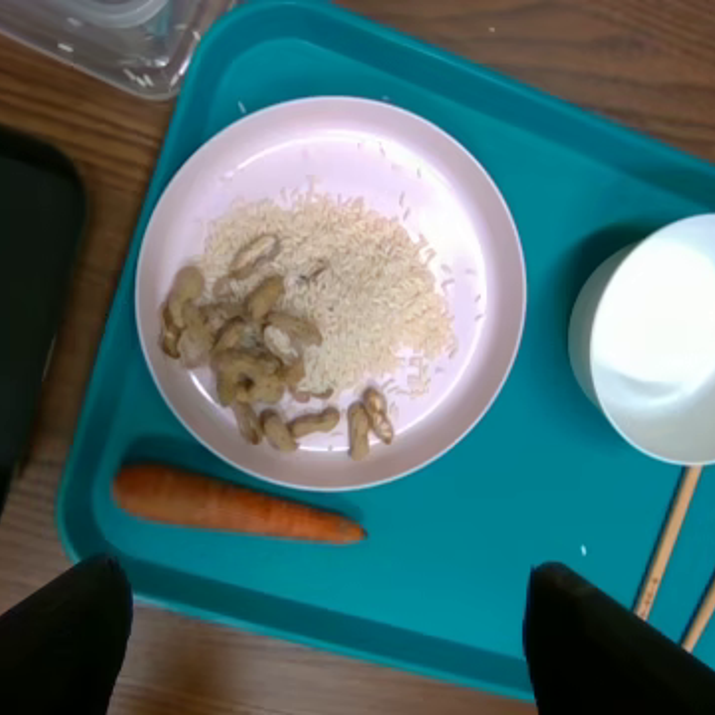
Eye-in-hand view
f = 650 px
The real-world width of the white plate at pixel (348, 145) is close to 7 inches.
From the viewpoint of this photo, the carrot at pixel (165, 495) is 12 inches away.
